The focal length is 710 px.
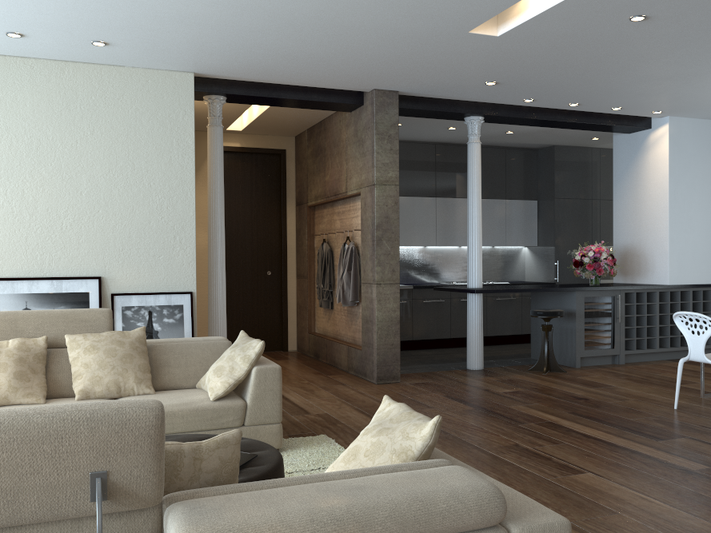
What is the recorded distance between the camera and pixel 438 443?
15.9 feet

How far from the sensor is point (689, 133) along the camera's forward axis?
28.4 ft

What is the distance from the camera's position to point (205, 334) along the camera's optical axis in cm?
949

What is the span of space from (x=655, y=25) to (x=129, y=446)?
507cm

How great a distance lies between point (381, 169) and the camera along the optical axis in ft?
23.6

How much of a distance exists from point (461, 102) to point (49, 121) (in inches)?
166

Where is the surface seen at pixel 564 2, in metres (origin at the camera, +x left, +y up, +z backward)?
(-1.41, 1.78, -4.77)

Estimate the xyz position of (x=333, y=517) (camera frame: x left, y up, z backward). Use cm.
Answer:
(5, -57, -160)

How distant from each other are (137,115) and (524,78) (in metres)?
3.61

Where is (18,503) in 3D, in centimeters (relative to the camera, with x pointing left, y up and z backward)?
(72, -51, -154)

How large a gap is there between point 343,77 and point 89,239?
274 centimetres

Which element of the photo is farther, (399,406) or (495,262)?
(495,262)

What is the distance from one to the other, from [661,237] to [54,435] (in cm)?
842

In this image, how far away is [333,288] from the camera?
28.7ft

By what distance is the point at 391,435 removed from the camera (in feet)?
7.57

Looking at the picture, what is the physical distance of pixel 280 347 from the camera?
994cm

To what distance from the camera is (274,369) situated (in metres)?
4.57

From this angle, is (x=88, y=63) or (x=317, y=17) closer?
(x=317, y=17)

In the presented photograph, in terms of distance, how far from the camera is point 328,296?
8.74 metres

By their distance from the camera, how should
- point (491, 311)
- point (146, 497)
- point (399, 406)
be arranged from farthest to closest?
point (491, 311), point (399, 406), point (146, 497)

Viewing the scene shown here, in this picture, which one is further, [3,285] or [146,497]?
[3,285]

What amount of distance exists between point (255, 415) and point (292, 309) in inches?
213

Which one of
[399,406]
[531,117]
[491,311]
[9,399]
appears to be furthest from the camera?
[491,311]
